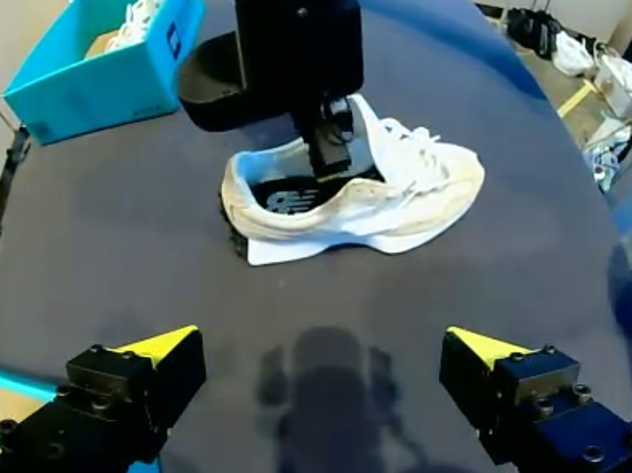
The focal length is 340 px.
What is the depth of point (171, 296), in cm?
34.1
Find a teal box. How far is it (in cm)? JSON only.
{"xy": [65, 92], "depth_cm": 38.8}
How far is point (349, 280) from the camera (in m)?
0.352
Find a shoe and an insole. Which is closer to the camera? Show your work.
Shoe: at (409, 187), depth ≈ 30.6 cm
Insole: at (290, 195), depth ≈ 35.4 cm
Compare the depths: 30.6 < 35.4
Closer: shoe
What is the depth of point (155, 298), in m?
0.340
